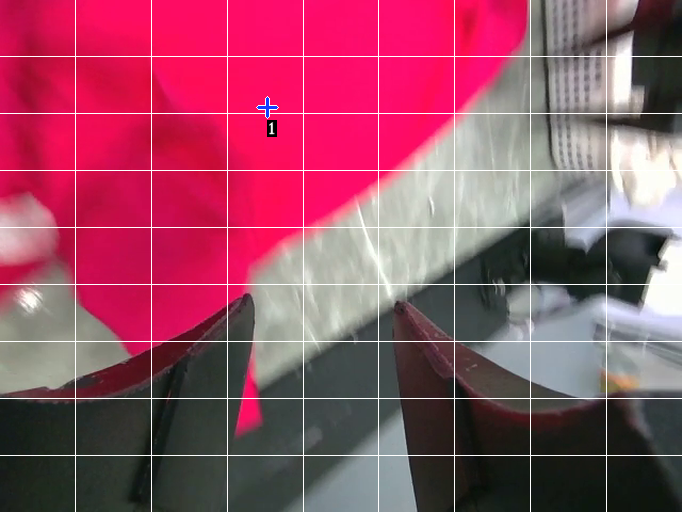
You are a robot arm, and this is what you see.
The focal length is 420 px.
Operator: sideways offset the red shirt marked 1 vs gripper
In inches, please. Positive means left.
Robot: +1.8
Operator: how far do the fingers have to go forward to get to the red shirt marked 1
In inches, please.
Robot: 6.8
